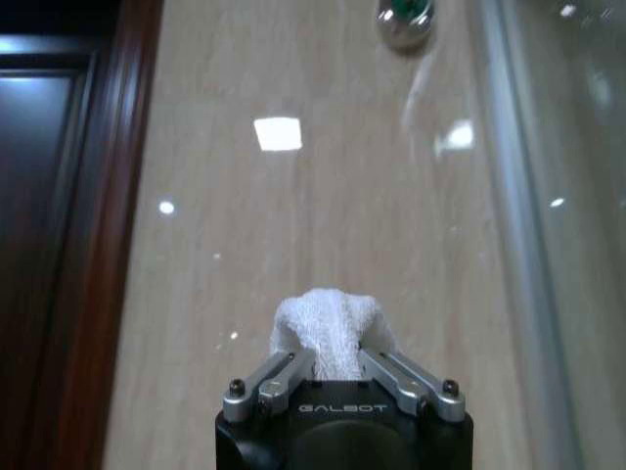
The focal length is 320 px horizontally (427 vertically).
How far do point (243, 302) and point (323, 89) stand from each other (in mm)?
263

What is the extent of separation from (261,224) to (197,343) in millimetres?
140

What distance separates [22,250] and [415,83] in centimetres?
68.3

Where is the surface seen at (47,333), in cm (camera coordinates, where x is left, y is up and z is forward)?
(43.3, -11.3, 50.5)

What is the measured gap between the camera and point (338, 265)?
0.414 metres

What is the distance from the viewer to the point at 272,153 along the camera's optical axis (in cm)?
45.7

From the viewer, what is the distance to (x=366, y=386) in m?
0.143

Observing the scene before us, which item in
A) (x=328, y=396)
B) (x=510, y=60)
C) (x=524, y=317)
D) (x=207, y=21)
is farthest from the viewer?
(x=207, y=21)

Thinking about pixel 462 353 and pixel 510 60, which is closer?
pixel 462 353

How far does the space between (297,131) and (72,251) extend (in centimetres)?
41.7

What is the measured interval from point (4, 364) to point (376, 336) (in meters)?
0.615

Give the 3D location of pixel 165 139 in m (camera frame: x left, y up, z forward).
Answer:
(0.223, 0.110, 0.467)

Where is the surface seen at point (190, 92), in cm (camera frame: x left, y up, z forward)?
(19.5, 16.8, 48.6)

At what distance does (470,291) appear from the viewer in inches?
15.96

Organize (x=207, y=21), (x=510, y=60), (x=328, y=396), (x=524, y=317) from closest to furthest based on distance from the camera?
(x=328, y=396)
(x=524, y=317)
(x=510, y=60)
(x=207, y=21)

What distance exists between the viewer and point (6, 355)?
498 millimetres

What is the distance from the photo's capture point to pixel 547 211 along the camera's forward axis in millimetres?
393

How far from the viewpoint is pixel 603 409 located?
1.050ft

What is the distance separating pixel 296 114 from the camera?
1.550ft

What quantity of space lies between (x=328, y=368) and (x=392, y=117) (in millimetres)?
373

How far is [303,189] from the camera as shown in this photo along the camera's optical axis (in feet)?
1.450

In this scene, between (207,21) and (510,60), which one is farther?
(207,21)

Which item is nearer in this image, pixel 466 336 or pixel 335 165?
pixel 466 336
